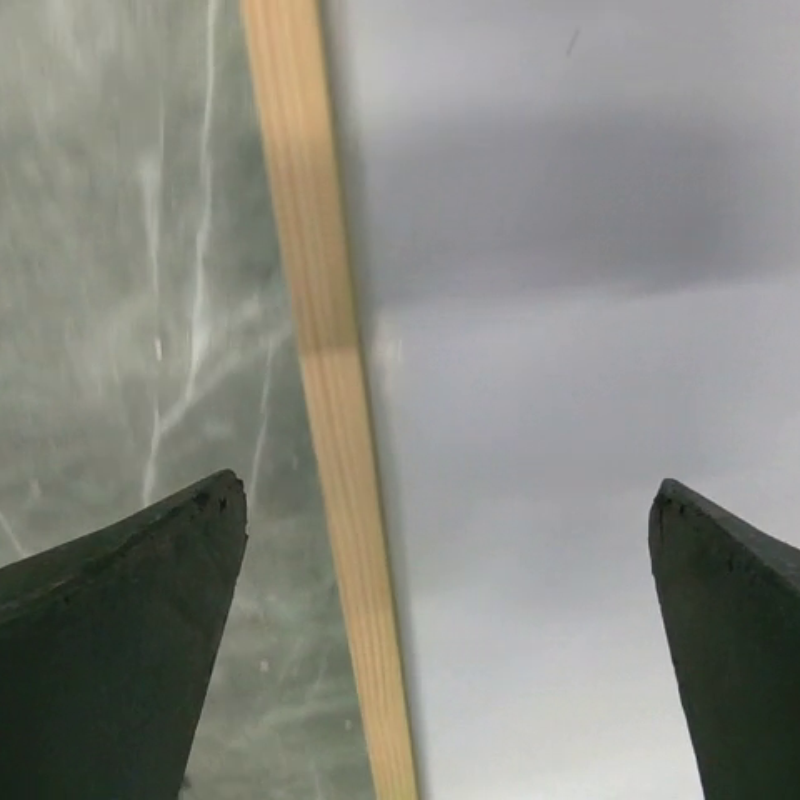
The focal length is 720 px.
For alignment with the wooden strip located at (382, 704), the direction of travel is left.
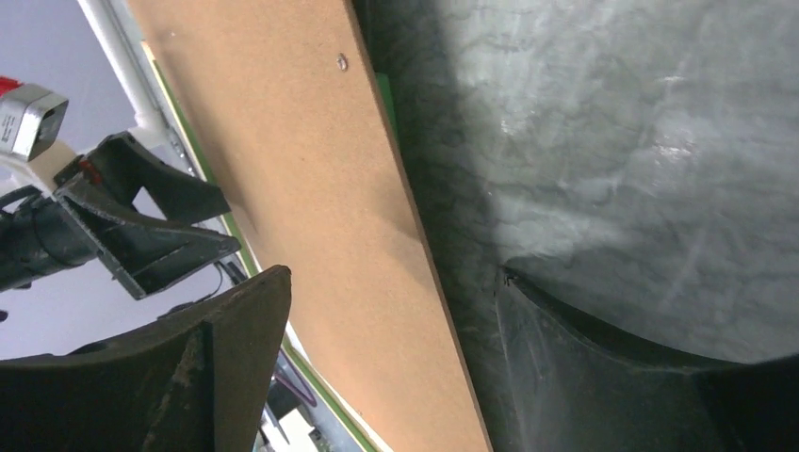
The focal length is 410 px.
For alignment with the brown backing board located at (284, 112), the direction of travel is left.
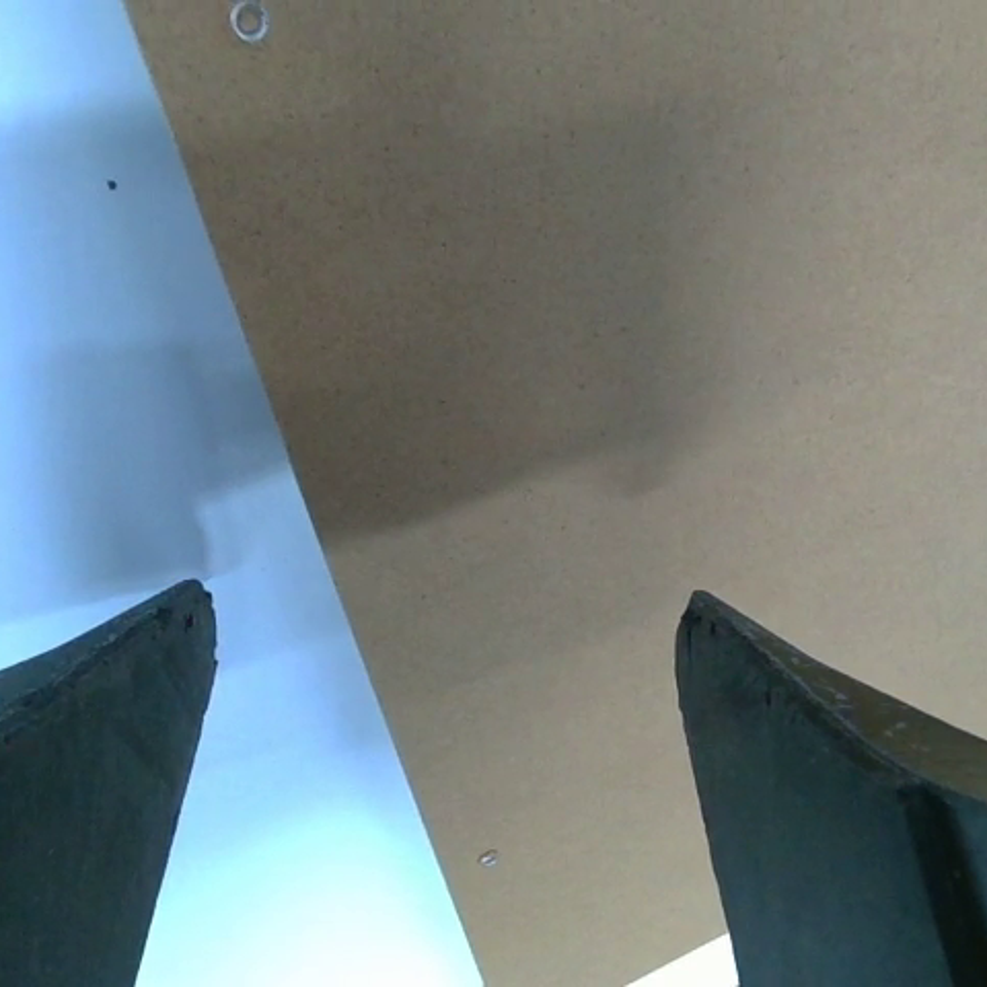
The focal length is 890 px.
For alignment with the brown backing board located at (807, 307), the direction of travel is right.
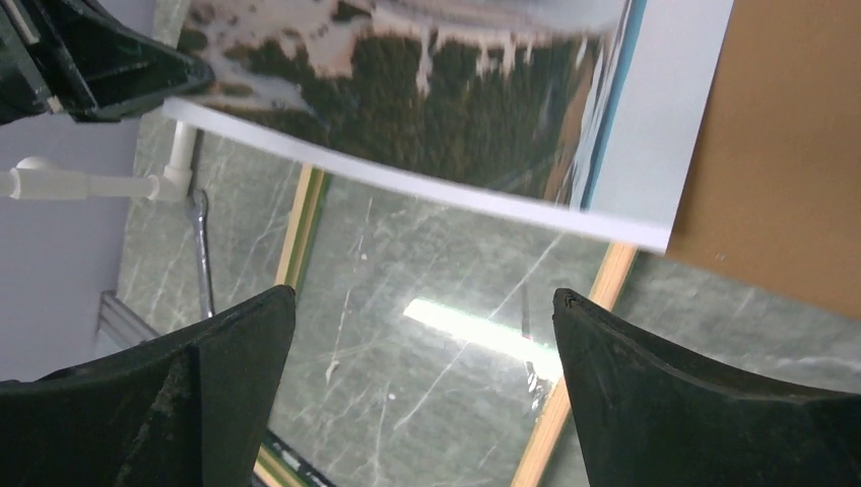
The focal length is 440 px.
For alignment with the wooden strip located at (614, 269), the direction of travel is right.
